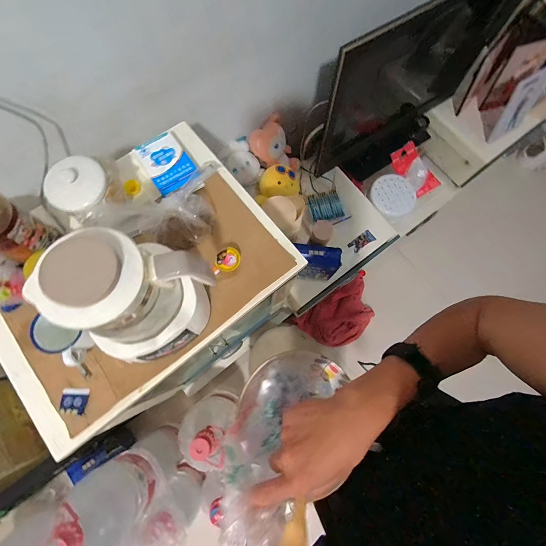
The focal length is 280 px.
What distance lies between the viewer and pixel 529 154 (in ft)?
5.122

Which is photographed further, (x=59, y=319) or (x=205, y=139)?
(x=205, y=139)

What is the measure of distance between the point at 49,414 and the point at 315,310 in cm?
96.7

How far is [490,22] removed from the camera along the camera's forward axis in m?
1.125

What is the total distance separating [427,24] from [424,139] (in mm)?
440

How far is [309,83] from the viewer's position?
103.3cm

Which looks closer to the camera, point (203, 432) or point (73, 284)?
point (73, 284)

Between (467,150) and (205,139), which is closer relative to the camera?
(205,139)

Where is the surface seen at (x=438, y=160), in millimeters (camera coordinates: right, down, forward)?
(790, -538, 1338)

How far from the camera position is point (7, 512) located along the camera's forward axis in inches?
39.25

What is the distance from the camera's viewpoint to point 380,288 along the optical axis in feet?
4.286

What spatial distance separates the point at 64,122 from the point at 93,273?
1.648 ft

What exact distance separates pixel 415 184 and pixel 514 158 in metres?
0.957

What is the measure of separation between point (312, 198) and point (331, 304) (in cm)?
48.2

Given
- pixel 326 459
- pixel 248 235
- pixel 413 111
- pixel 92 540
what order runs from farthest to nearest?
pixel 413 111 > pixel 92 540 > pixel 248 235 > pixel 326 459

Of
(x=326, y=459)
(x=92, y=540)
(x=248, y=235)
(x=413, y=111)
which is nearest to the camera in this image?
(x=326, y=459)

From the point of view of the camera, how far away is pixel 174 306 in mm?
430

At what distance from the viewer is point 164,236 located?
50.7 centimetres

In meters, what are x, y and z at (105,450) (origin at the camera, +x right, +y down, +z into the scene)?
(-0.633, 0.667, 1.054)

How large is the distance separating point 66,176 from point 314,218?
30.54 inches

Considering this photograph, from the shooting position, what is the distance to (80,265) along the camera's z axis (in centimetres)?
28.9

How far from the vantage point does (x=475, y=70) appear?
1154 millimetres

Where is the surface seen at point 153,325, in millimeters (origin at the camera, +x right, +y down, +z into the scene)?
(-177, 78, 415)
